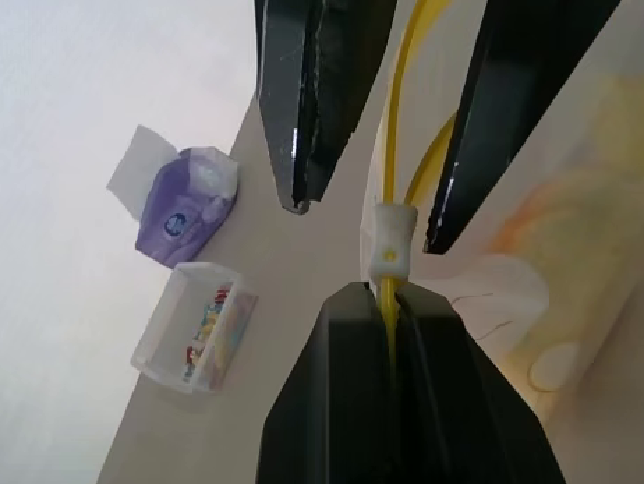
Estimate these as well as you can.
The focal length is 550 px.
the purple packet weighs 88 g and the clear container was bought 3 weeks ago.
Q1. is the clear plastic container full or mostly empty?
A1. it looks mostly empty, with just some small colourful bits along one side.

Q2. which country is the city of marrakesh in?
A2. marrakesh is in morocco.

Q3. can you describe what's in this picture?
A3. dark gripper jaws are around a white slider on a yellow strip of a clear bag, with a purple and white packet and a clear plastic container of small colourful items off to the left.

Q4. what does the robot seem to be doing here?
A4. sliding a zip bag's seal

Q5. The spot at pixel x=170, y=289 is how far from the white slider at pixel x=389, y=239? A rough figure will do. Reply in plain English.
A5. I'd say 45 cm.

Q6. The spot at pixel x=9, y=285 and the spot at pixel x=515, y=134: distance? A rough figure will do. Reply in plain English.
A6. Best guess: 80 cm.

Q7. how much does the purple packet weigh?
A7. 88 g

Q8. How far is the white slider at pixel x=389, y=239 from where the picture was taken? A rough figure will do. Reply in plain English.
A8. It's roughly 9 cm from the lens.

